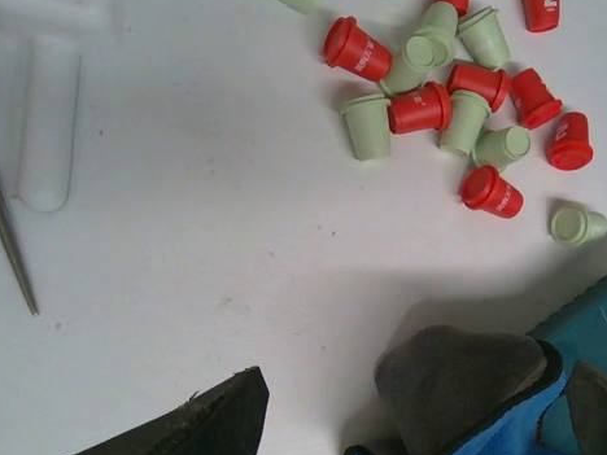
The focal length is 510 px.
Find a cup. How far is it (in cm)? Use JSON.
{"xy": [367, 113], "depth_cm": 35.6}
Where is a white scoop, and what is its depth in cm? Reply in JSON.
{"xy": [59, 14], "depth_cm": 28.1}
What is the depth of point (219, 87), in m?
0.346
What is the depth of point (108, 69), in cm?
32.1
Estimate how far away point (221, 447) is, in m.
0.113
